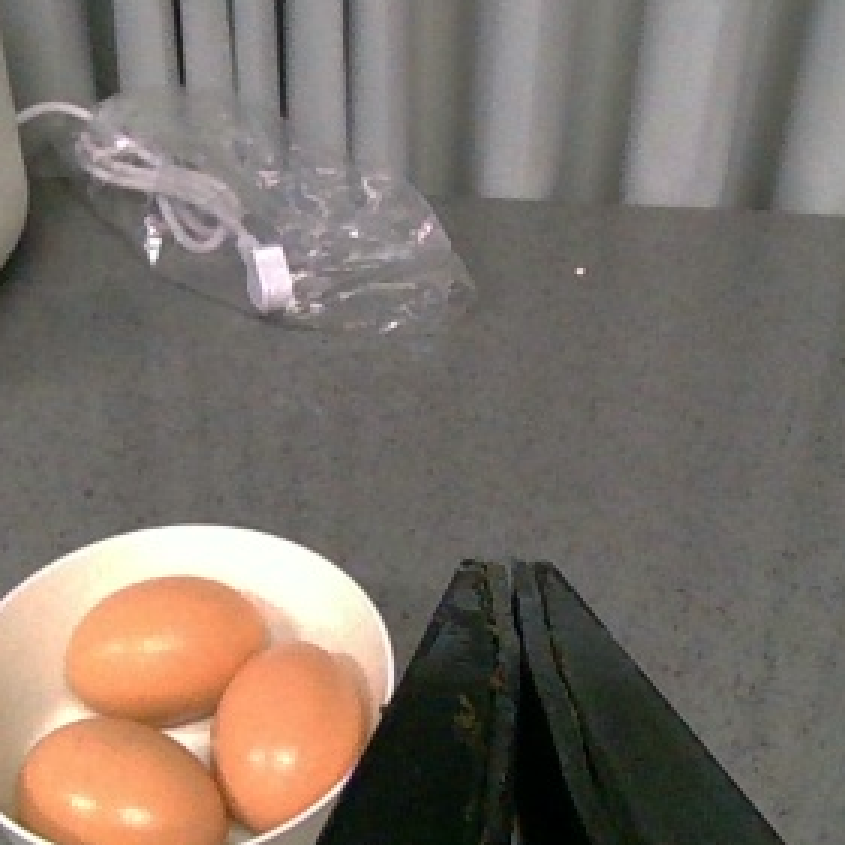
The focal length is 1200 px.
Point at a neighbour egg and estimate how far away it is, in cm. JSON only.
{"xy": [109, 786], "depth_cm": 30.0}
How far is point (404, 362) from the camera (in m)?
0.553
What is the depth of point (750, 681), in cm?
38.8
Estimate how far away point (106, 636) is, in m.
0.351
